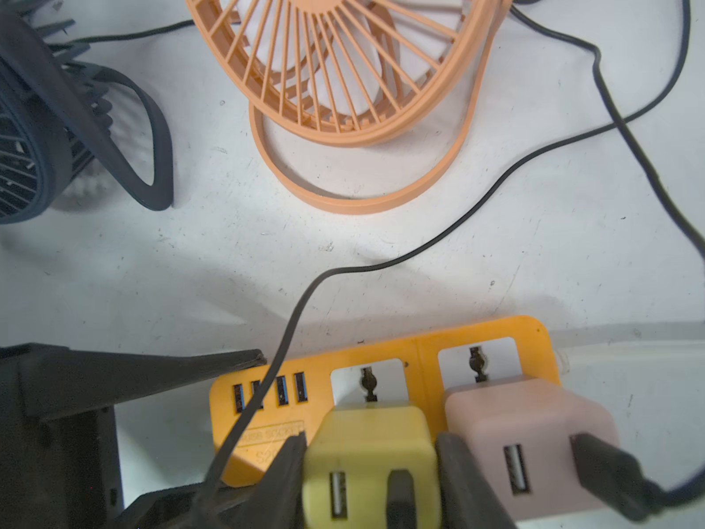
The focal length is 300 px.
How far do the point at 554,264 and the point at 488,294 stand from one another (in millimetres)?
38

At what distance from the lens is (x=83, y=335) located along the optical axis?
0.599ft

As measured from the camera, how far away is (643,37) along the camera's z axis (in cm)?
18.1

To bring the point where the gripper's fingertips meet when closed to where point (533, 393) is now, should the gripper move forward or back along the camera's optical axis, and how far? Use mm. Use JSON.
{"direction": "forward", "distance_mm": 20}

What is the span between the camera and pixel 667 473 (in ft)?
0.472

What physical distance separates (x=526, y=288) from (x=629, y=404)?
7.1 cm

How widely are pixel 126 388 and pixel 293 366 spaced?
0.067m

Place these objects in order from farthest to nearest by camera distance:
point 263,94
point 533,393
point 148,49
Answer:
point 148,49 → point 263,94 → point 533,393

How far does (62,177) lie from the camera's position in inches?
5.79

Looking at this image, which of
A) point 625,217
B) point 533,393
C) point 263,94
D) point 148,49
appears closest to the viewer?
point 533,393

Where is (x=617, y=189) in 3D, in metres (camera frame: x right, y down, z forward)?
(0.146, -0.038, 0.168)

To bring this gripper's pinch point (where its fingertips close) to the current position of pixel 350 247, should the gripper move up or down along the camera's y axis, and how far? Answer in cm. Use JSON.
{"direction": "up", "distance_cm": 6.2}

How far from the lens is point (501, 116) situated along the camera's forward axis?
0.181m

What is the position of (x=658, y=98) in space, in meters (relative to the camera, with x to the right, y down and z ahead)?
(0.172, -0.087, 0.174)

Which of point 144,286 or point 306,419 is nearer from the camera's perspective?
point 306,419

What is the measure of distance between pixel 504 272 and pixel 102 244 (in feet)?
0.825

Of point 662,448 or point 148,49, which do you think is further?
point 148,49

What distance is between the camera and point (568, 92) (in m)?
0.180

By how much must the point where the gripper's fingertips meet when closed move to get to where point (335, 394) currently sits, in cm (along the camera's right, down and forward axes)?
(-0.6, 0.4, 4.5)

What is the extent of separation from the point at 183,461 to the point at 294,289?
111 millimetres

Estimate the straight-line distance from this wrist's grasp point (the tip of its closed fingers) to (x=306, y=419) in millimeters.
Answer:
52

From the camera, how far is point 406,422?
0.098 metres

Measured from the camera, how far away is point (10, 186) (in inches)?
5.67

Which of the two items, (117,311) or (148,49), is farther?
(148,49)

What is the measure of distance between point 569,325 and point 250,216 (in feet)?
0.623

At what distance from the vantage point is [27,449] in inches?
3.52

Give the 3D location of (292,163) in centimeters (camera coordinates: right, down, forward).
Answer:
(-3.8, -5.9, 18.8)
